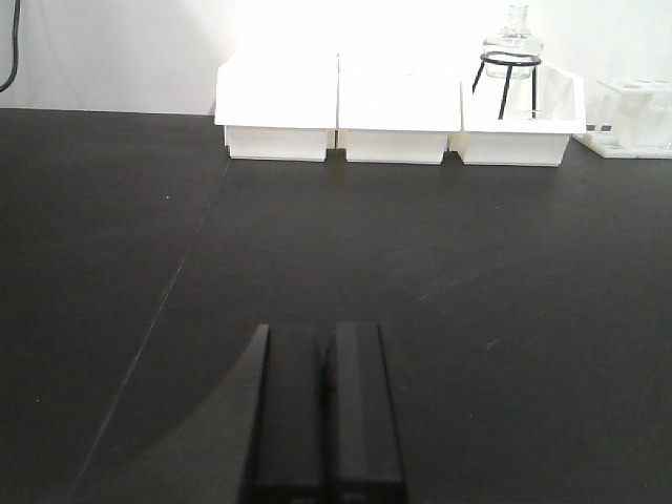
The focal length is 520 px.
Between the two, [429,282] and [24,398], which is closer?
[24,398]

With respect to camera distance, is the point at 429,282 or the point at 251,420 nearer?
the point at 251,420

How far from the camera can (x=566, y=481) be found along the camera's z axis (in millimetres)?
273

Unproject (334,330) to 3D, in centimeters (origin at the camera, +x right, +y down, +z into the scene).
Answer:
(1.0, 7.4, 37.8)

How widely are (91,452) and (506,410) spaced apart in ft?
0.783

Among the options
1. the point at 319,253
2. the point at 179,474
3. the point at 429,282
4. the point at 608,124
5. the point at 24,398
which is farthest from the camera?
the point at 608,124

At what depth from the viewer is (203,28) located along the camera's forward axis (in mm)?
806

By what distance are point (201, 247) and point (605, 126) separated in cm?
64.4

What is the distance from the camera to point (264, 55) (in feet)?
2.478

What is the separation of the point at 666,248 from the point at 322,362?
52.3cm

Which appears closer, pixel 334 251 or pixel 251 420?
pixel 251 420

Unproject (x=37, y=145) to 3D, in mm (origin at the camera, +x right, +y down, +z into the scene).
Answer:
(-384, -113, 708)

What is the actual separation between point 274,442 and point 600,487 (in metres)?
0.263

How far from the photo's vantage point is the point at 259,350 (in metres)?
0.102

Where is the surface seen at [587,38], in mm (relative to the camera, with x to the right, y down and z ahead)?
(414, -296, 808)

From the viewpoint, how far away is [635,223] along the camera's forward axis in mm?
549

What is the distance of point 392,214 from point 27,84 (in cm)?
66.1

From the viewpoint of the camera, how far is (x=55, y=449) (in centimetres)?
28.2

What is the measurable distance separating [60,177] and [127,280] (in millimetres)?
258

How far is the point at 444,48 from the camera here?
819 mm

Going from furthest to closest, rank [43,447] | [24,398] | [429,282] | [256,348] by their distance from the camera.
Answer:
[429,282] → [24,398] → [43,447] → [256,348]

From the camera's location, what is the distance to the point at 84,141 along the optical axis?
727mm

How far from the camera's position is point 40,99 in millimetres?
858
